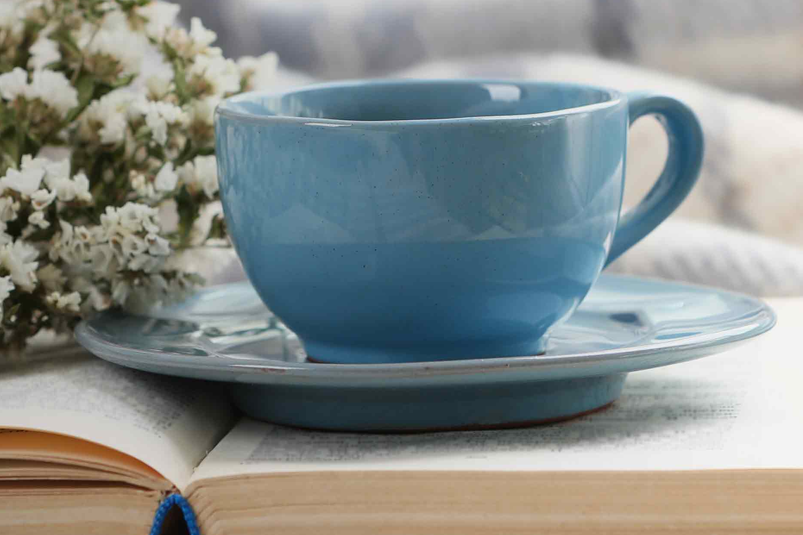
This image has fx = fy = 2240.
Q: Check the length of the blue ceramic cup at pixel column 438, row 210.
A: 4.0 inches
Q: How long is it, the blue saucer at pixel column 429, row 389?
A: 5.8 inches
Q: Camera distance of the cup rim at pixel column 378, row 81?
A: 20.9 inches
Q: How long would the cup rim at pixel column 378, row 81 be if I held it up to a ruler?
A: 3.6 inches
